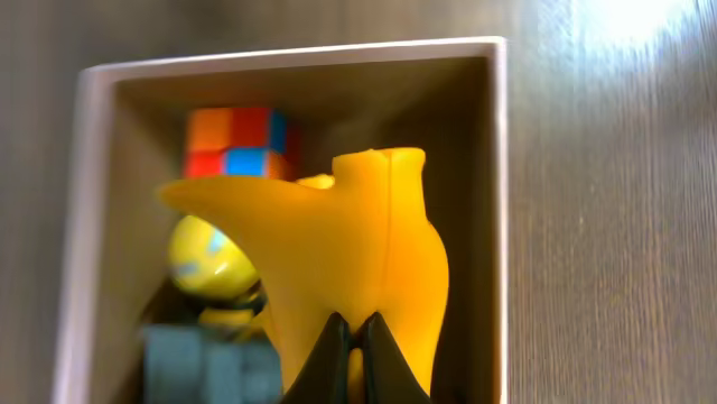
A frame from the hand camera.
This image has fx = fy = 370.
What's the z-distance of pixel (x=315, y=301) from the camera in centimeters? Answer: ~9.4 cm
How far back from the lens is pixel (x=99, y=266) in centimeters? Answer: ~17.4 cm
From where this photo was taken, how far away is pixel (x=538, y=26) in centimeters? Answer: ~23.3 cm
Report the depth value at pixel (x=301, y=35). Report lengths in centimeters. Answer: ~26.5 cm
